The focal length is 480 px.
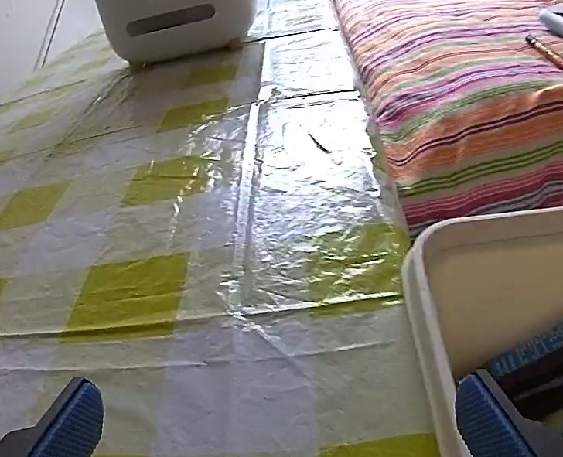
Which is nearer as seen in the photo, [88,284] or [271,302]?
[271,302]

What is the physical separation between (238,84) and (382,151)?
0.652ft

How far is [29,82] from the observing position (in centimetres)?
72.5

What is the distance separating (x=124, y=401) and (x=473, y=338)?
17.0 centimetres

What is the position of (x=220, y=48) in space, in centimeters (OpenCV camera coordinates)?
(-7.9, -23.3, 58.2)

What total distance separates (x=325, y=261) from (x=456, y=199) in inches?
5.84

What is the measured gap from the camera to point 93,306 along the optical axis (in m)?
0.212

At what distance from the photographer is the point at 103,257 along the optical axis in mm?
245

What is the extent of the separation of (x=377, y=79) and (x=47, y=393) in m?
0.413

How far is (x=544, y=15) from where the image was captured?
17.36 inches

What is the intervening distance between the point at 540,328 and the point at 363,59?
1.322 feet

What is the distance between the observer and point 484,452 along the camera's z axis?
0.304 feet

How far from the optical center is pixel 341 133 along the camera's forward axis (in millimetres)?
316

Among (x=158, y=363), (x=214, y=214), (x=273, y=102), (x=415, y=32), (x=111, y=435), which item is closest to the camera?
(x=111, y=435)

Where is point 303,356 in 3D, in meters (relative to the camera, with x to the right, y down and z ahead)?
(0.008, 0.047, 0.170)

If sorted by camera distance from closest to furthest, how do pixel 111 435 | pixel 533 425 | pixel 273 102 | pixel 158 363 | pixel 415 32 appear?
1. pixel 533 425
2. pixel 111 435
3. pixel 158 363
4. pixel 273 102
5. pixel 415 32

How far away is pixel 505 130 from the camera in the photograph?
0.317m

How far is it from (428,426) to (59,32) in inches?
57.21

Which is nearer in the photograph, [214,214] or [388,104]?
[214,214]

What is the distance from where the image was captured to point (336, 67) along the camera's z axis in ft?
1.455

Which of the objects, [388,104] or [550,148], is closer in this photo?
[550,148]

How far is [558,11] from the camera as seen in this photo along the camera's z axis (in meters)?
0.453

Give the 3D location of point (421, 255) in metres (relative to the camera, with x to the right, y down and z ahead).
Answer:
(0.057, 0.011, 0.187)
